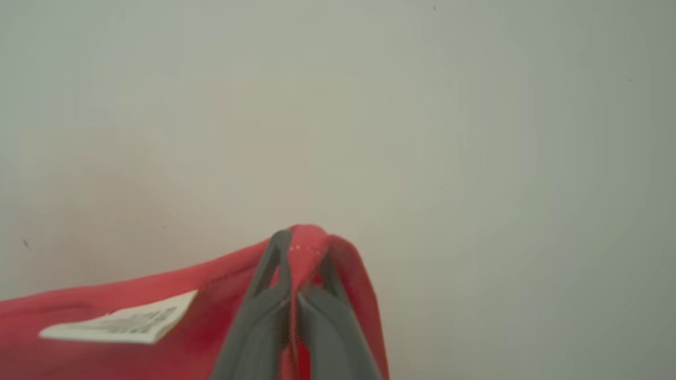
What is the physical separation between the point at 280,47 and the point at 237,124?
74 mm

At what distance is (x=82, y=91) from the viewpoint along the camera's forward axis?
0.371 m

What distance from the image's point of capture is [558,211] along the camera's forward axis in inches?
10.96

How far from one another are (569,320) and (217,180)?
0.318 meters

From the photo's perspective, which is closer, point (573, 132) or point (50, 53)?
point (573, 132)

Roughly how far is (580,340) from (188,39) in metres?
0.417

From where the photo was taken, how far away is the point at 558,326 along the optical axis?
0.290m

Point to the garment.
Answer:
(16,338)

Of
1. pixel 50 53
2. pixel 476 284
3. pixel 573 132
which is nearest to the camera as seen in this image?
pixel 573 132

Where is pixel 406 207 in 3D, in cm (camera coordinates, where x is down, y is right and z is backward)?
(1.5, 5.5, -29.9)

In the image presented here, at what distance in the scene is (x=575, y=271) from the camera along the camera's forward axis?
28.2 cm

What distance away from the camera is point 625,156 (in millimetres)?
265

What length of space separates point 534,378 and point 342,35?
1.049 ft

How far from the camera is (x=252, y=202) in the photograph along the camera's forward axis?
32.9 cm

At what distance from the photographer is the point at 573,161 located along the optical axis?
0.272 meters

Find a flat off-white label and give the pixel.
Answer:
[120,324]

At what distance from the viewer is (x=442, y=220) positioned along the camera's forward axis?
296 mm

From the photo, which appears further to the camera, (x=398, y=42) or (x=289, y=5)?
(x=289, y=5)

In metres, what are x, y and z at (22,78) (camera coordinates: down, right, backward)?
(-0.124, -0.345, -0.386)
